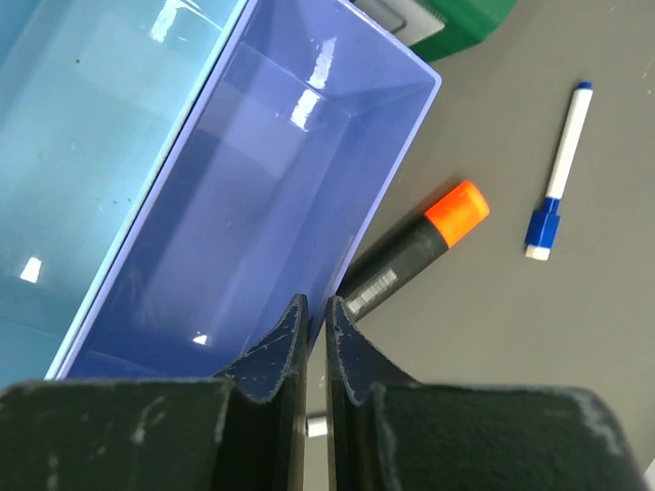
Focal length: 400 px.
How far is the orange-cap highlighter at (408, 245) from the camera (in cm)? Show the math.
Physical size ≈ 2.4 cm
Opposite edges: (399, 233), (425, 266)
Apparent size = √((425 − 399)² + (266 − 233)²) = 42 px
Distance = focal length × physical size / apparent size = 400 × 2.4 / 42 = 22.9 cm
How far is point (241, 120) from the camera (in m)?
0.190
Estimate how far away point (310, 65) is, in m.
0.174
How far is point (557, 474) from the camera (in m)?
0.030
